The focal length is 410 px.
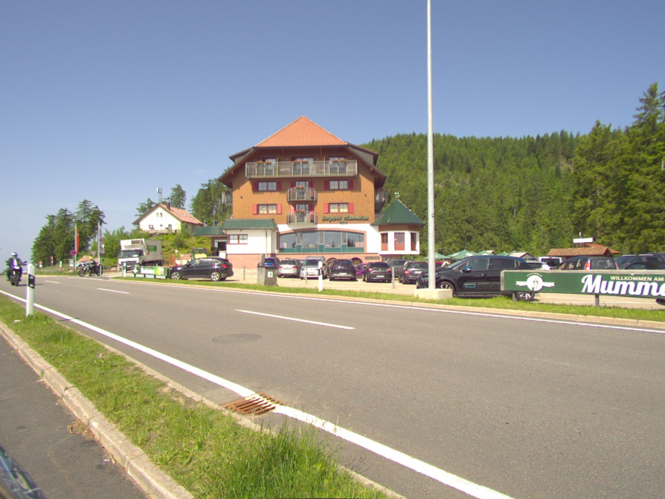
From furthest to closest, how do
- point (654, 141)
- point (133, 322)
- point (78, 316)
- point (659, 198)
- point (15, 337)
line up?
point (654, 141) > point (659, 198) > point (78, 316) > point (133, 322) > point (15, 337)

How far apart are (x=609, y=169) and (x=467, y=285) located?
49.7 m

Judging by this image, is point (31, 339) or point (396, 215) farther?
point (396, 215)

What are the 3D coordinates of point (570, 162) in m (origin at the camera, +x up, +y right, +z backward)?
(11.17, 31.34, -55.14)

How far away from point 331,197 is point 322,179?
2560mm

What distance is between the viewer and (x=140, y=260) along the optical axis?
156 ft

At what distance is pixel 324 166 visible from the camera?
174 ft

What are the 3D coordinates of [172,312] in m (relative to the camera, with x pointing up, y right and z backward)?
(-1.60, -4.15, -10.68)

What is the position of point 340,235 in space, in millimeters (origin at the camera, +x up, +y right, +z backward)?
(1695, 947, -52678)

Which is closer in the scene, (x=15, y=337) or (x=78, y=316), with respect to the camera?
(x=15, y=337)

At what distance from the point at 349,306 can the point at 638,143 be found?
162 ft

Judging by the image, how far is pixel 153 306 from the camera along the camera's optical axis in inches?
496

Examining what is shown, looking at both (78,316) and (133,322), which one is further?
(78,316)

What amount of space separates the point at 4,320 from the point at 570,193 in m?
61.8

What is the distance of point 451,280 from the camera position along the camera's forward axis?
13.6 m

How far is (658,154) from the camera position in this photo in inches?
1771

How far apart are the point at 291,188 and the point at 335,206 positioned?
5.96m

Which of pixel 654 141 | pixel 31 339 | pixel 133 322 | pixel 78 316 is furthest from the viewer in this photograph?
pixel 654 141

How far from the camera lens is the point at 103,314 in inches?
411

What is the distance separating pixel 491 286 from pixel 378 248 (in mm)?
38797

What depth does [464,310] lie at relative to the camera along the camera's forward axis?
10300 mm

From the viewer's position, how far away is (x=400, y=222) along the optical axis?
50.4 metres

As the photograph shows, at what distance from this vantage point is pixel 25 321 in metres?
8.11
